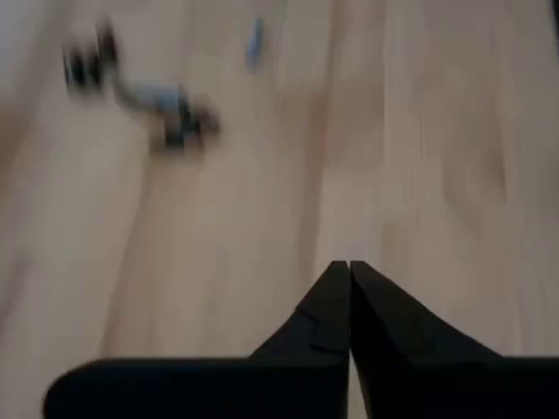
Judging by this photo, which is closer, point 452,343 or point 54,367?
point 452,343

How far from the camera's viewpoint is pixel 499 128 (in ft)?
0.933

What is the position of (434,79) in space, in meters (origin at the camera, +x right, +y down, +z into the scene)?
(0.130, -0.109, 0.307)

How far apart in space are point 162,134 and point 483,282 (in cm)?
26.9

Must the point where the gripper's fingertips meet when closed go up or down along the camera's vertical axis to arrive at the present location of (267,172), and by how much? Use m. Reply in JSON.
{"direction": "up", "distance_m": 0.048}

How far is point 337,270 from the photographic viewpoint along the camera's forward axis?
0.094m

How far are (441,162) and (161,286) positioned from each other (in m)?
0.226

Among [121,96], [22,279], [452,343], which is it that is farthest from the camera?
[121,96]

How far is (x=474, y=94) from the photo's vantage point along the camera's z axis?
0.976ft

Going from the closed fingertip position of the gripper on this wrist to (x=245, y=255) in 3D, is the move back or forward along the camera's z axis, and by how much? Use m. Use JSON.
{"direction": "forward", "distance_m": 0.164}

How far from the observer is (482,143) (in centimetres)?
28.1

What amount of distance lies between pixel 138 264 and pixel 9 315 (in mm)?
93

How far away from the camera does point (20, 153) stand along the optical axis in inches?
12.78

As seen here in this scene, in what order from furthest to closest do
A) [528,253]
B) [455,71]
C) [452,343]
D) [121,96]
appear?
1. [121,96]
2. [455,71]
3. [528,253]
4. [452,343]

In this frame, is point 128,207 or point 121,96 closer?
point 128,207

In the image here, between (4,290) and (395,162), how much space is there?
30.0cm

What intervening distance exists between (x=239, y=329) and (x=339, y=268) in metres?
0.176

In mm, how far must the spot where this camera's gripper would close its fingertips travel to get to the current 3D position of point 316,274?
155

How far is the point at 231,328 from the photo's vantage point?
255mm

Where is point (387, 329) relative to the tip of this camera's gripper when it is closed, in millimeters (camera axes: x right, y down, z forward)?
(0, 1, -43)

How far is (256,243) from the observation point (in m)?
0.274

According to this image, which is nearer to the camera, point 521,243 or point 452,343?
point 452,343

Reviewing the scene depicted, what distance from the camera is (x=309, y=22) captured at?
1.125 ft

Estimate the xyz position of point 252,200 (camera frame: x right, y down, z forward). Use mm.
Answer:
(-20, -6, 286)

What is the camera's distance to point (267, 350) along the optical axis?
58mm

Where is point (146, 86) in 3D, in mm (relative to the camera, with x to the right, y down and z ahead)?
(-114, -106, 335)

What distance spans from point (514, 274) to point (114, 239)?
0.938 feet
